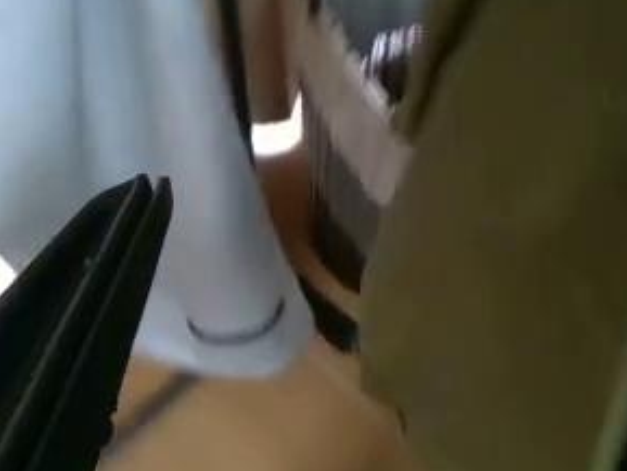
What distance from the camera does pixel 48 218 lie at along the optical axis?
0.45 metres

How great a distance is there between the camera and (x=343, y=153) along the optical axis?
0.79 metres

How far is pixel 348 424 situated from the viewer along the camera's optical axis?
92.7 cm

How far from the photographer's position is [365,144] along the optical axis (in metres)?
0.74

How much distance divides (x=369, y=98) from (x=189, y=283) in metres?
0.24

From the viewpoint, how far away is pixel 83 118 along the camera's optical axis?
1.368 ft

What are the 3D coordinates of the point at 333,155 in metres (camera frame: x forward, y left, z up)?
(0.833, -0.022, 0.094)

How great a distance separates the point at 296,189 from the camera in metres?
1.15

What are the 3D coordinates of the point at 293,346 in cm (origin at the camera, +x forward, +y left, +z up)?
(68.2, 1.9, -10.6)

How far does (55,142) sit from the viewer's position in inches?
16.43

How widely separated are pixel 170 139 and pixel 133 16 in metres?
0.10

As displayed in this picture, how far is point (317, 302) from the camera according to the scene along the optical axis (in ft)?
3.33

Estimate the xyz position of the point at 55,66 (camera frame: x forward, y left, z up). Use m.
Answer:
(0.376, 0.133, 0.087)

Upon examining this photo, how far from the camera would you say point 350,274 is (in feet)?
3.24
